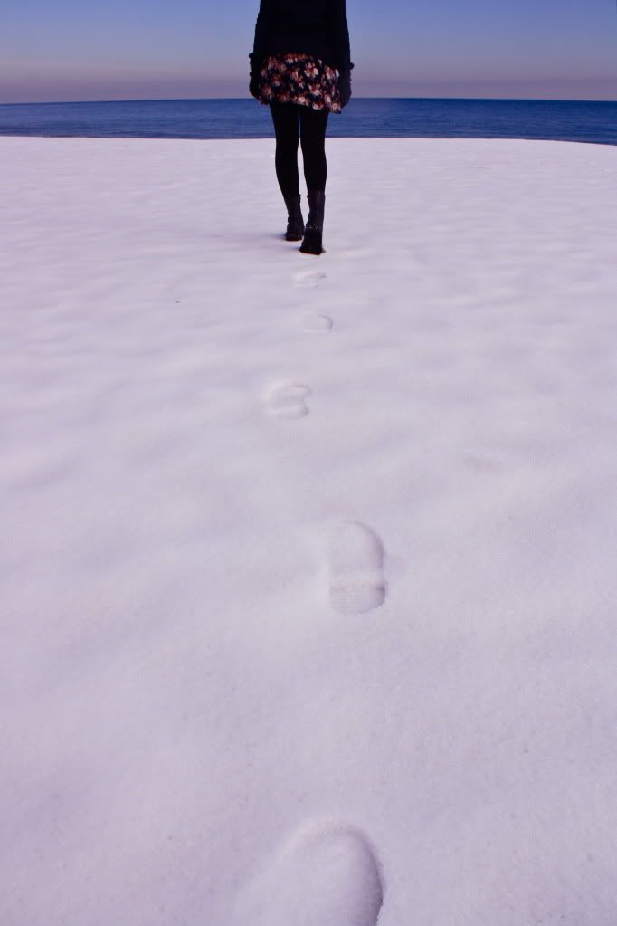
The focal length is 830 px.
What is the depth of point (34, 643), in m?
1.702
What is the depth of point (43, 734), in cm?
157.5
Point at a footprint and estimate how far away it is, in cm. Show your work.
Position in the image: (356, 569)
Edges: (354, 521), (358, 613)
Apparent span = sqrt((358 - 354)**2 + (613 - 521)**2) = 92 px
Real span ~ 19.8 cm
Depth = focal length * real span / apparent span = 830 * 19.8 / 92 = 178.6 cm
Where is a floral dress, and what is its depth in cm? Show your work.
Position in the image: (299, 81)
Edges: (260, 73), (339, 93)
Apparent span = sqrt((339 - 260)**2 + (93 - 73)**2) = 81 px
Real span ~ 33.7 cm
Depth = focal length * real span / apparent span = 830 * 33.7 / 81 = 345.3 cm
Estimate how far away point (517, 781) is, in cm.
150.8
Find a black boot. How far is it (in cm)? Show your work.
Position in the image: (315, 224)
Edges: (311, 252), (318, 190)
Apparent span = sqrt((318 - 311)**2 + (252 - 190)**2) = 62 px
Real span ~ 27.2 cm
Depth = focal length * real span / apparent span = 830 * 27.2 / 62 = 364.1 cm
